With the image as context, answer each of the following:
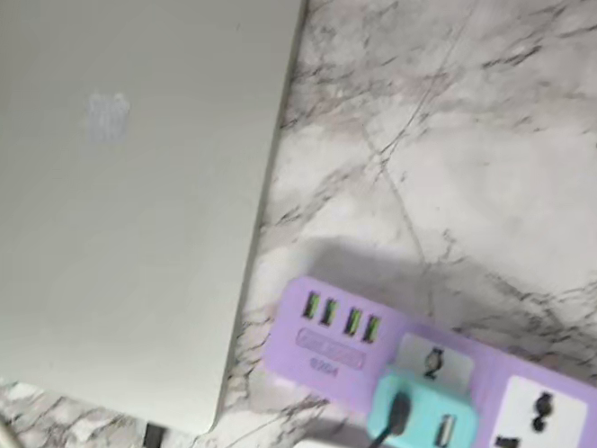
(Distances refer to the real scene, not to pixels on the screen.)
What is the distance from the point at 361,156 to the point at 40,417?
230 mm

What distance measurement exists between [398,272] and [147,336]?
0.462 feet

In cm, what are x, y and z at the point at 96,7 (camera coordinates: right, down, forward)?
(-12.7, -12.6, 37.7)

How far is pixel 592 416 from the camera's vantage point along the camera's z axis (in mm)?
265

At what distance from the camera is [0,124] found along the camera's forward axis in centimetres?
37.2

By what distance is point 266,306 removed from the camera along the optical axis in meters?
0.330

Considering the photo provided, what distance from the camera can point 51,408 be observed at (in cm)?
34.1

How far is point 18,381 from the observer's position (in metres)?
0.337

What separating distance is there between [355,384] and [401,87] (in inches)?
6.14

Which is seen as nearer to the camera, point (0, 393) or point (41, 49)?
point (0, 393)

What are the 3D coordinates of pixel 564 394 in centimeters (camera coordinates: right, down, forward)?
(11.7, 7.0, 26.9)

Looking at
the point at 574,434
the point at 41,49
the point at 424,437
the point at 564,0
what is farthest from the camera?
the point at 41,49

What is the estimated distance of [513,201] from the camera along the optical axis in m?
0.320

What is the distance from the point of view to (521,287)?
311 millimetres

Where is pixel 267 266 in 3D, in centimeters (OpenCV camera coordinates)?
(-1.8, 2.2, 33.4)

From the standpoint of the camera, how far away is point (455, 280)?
318 millimetres

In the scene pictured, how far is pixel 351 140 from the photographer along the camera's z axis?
342 mm

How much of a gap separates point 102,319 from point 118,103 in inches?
4.78

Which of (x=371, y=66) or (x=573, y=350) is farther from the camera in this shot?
(x=371, y=66)

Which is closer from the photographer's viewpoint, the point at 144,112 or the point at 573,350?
the point at 573,350

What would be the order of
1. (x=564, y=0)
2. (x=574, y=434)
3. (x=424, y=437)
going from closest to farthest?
(x=424, y=437)
(x=574, y=434)
(x=564, y=0)

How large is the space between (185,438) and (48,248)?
132 millimetres

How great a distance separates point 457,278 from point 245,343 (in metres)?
0.117
